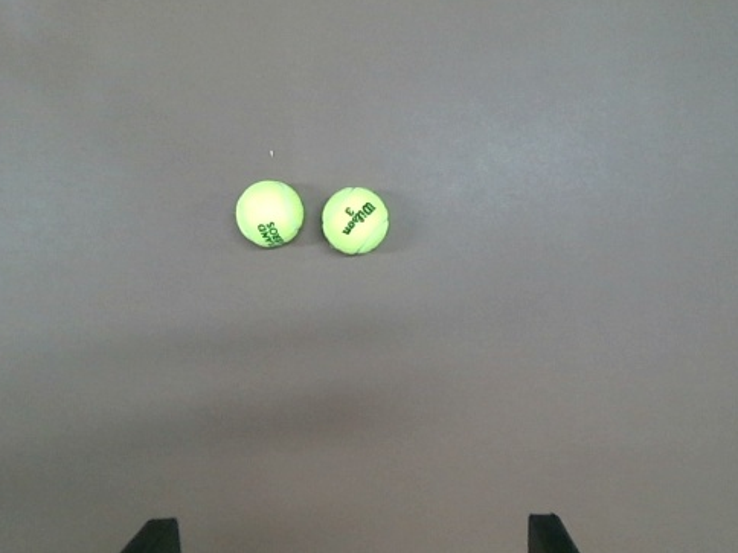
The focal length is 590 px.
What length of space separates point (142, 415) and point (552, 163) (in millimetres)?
542

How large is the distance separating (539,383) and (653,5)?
0.413m

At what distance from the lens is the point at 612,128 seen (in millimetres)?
620

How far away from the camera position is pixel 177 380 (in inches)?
26.79

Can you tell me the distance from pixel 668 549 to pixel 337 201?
1.805 ft

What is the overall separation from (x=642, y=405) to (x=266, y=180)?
48.8cm

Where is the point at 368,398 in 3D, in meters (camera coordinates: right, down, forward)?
(0.000, 0.139, 0.665)

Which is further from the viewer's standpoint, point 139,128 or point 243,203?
point 139,128

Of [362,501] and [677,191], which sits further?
[362,501]

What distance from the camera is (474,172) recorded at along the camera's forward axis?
63.5cm

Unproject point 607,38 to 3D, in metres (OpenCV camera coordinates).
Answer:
(0.248, -0.246, 0.613)

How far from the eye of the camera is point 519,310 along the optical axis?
0.644 metres

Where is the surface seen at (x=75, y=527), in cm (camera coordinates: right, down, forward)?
(-35.5, 30.5, 70.8)

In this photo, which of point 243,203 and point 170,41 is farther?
point 170,41

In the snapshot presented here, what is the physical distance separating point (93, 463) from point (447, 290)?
0.465 meters

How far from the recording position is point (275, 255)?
660mm

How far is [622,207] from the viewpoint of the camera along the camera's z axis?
626mm

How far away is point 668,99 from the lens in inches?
24.11

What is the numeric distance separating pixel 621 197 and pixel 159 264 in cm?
51.1

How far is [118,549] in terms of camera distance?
70.5 centimetres

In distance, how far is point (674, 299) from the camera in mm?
629
